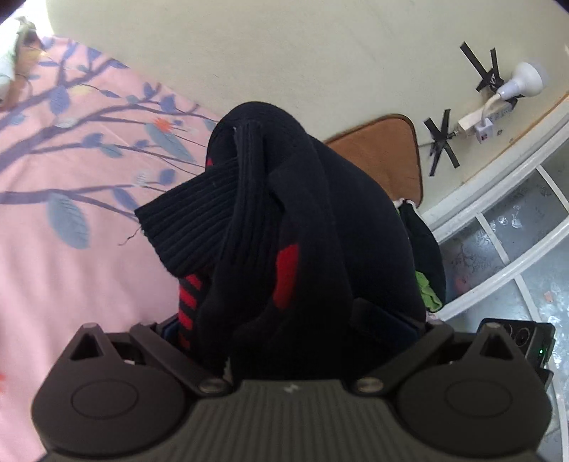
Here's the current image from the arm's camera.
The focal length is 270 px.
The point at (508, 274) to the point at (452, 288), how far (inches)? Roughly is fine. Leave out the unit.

7

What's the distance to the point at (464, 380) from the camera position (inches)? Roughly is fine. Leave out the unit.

2

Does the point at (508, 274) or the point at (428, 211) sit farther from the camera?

point at (428, 211)

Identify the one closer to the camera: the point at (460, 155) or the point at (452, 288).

point at (460, 155)

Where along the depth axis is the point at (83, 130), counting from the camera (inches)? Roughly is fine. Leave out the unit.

6

